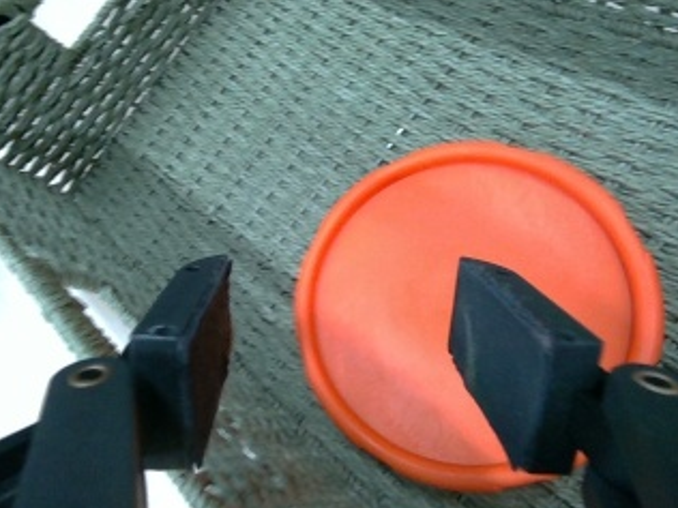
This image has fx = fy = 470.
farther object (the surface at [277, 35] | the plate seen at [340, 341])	the surface at [277, 35]
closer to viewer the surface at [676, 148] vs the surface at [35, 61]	the surface at [676, 148]
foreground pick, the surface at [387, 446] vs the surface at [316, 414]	the surface at [387, 446]
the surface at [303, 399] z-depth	24 cm
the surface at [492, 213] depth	22 cm
